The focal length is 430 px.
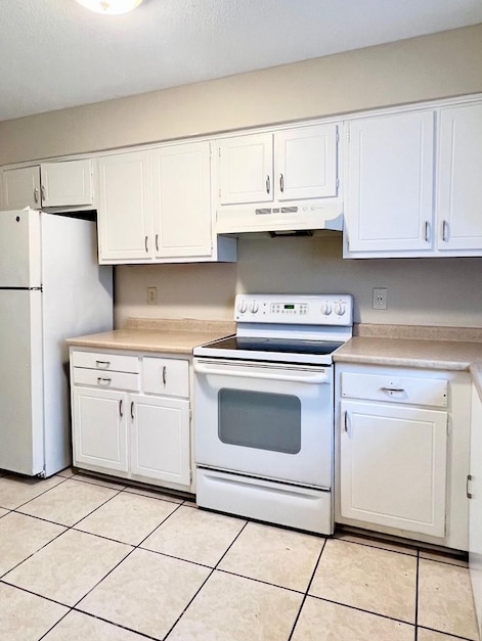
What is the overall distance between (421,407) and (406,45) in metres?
1.68

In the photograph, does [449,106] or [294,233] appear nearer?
[449,106]

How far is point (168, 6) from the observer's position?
5.60 feet

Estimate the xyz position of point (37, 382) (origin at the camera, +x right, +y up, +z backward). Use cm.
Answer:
(-122, -37, -261)

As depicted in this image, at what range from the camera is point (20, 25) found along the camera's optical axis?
1843mm

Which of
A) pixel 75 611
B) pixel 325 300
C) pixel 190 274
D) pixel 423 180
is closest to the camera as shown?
pixel 75 611

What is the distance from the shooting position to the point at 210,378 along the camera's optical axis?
88.7 inches

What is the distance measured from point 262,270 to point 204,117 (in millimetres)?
962

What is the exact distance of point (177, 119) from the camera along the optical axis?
2.48 m

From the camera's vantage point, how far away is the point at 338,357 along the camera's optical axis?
6.50ft

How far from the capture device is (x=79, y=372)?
2.67 meters

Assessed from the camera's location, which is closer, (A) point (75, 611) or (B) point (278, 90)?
(A) point (75, 611)

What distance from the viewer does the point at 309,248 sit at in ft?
8.37

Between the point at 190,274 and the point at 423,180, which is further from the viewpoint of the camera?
the point at 190,274

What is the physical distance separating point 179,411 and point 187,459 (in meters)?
0.26

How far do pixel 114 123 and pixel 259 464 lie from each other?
2.21m

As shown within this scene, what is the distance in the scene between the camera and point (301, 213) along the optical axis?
2212 millimetres

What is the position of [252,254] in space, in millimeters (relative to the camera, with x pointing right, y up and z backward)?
(72, 426, -2705)

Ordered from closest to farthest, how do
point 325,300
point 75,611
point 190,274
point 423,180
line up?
point 75,611, point 423,180, point 325,300, point 190,274

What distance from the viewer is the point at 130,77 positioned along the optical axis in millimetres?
2352

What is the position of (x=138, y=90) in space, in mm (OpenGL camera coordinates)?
(-617, 1392, -2528)

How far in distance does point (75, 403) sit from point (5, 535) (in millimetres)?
774

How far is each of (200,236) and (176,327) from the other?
734 mm
